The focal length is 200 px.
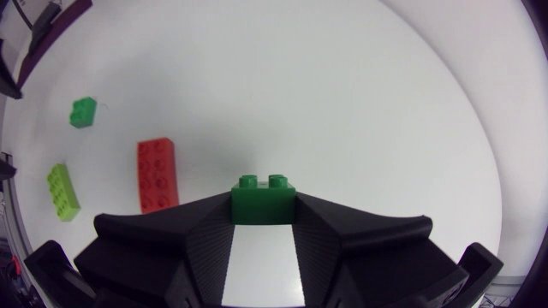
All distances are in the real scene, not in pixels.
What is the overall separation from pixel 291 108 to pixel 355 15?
24.2 cm

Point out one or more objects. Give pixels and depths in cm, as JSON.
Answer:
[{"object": "held green brick", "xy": [263, 205], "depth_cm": 9.2}]

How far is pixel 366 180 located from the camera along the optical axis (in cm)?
17.9

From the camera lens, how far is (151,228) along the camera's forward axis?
0.039 m

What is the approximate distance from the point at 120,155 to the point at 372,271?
0.216 meters

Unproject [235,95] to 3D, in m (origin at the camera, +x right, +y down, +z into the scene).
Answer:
(-0.031, -0.049, 0.189)

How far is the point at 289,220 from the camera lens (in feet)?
0.303

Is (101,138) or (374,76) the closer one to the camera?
(101,138)

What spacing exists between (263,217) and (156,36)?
0.264 m

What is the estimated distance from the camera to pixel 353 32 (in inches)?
9.61

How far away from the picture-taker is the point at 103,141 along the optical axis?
160mm

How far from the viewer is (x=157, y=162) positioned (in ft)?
0.468

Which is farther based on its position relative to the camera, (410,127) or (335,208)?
(410,127)

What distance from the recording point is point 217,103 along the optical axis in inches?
7.29

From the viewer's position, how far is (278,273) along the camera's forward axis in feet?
0.480

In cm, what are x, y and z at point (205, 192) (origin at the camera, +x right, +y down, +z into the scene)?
(-5.4, 4.2, 16.0)

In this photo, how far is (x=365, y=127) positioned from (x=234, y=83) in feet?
0.490

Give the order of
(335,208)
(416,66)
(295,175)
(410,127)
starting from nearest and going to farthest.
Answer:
(335,208) < (295,175) < (410,127) < (416,66)
